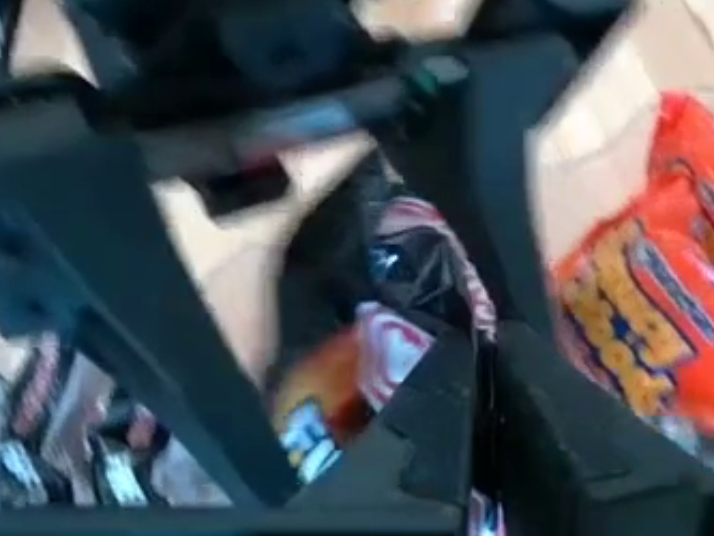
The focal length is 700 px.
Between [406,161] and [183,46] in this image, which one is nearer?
[183,46]

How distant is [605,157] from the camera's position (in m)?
0.416

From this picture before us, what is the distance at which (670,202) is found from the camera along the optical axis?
275 millimetres

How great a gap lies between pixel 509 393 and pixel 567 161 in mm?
361

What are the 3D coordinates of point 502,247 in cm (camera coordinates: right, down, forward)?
(2.9, -0.4, 13.4)

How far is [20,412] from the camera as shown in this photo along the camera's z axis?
270 millimetres

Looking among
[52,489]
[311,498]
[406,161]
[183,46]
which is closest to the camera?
[311,498]

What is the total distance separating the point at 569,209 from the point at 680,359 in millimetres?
159

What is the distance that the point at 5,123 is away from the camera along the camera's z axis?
11.1 centimetres

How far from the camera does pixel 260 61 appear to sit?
0.140m

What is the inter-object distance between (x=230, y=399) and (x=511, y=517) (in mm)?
48

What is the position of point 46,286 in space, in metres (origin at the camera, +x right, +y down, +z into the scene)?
(-0.049, 0.003, 0.113)

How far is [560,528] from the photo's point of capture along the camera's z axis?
6.8cm

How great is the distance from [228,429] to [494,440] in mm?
43

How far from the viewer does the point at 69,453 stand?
10.30 inches

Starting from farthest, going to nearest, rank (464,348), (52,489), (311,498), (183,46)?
(52,489) > (183,46) > (464,348) > (311,498)

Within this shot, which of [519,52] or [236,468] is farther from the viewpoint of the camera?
[519,52]

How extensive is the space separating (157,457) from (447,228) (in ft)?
0.512

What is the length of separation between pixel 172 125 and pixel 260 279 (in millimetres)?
280

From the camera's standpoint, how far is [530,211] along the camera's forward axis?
0.449 ft

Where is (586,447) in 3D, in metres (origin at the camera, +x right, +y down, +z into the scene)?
(0.022, 0.017, 0.067)

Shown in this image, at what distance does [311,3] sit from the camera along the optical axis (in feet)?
0.460
